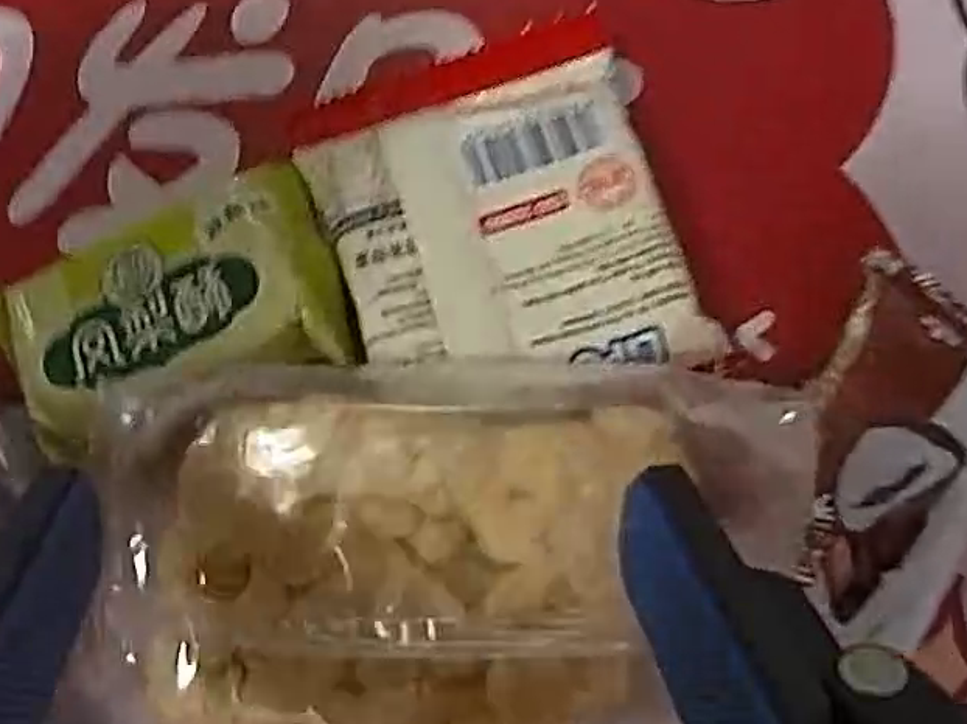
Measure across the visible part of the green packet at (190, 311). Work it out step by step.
True span ≈ 6.6 cm
Edge pixels: (21, 382), (331, 254)
Apparent span = √((331 - 21)² + (382 - 254)²) = 335 px
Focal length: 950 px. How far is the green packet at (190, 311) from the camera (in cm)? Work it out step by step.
Depth = focal length · true span / apparent span = 950 · 6.6 / 335 = 18.7 cm
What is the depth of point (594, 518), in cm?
12.8
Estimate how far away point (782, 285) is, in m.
0.172
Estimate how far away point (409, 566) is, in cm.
12.9
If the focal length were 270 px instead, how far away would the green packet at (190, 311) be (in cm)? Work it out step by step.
Depth = focal length · true span / apparent span = 270 · 6.6 / 335 = 5.3 cm
